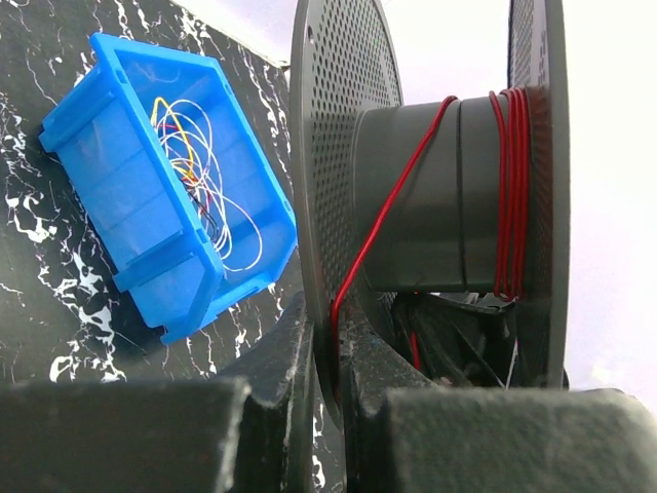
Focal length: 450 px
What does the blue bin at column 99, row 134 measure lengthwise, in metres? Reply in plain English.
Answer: At full length, the blue bin at column 99, row 134 measures close to 0.248 m.
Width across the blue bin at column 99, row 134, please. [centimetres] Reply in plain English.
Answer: The width across the blue bin at column 99, row 134 works out to 17.6 cm.
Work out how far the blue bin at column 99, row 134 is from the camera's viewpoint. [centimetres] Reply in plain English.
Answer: Relative to the camera, the blue bin at column 99, row 134 sits at a depth of 35.8 cm.
